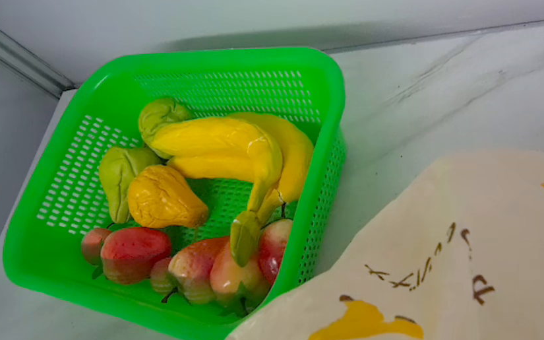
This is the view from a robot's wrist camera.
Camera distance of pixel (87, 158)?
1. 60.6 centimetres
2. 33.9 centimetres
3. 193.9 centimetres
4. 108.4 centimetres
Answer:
1
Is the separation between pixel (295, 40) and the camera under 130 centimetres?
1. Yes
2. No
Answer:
1
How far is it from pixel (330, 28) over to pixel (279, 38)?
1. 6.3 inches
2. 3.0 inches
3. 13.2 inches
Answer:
2
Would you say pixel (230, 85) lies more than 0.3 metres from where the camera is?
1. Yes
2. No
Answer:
1
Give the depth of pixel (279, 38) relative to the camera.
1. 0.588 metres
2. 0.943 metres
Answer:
1
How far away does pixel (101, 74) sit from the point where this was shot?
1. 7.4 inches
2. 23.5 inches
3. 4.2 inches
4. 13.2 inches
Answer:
2
